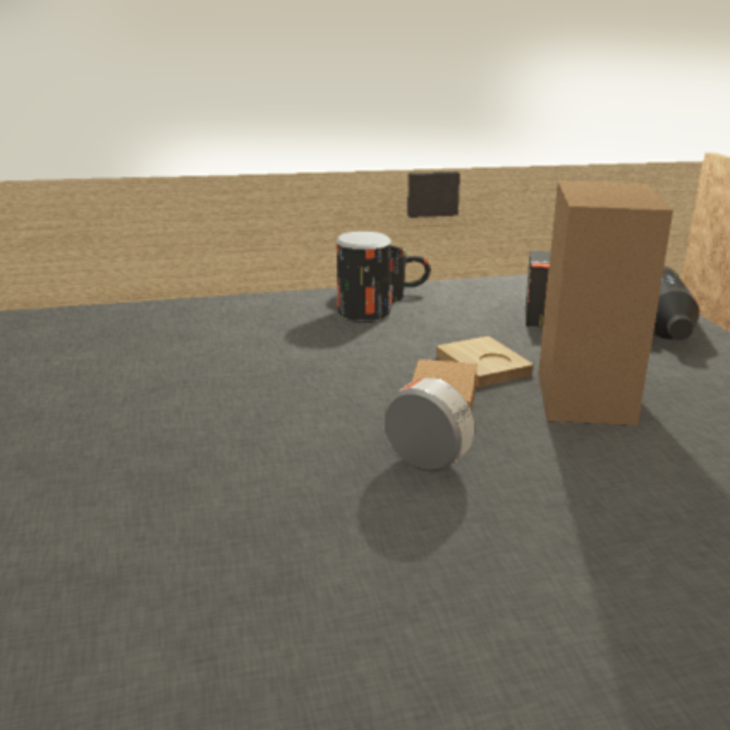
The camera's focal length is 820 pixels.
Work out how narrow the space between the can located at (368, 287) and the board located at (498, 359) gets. 0.137 meters
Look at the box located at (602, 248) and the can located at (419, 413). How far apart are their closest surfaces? 0.131 meters
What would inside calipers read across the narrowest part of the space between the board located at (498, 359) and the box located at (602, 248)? 0.007 meters
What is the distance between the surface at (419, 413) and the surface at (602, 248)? 0.241 meters
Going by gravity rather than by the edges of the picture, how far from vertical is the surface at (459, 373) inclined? 90°
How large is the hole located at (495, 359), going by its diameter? 0.039 meters
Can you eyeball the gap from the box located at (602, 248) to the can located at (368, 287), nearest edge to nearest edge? 0.257 meters
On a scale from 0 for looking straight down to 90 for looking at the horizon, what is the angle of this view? 66°
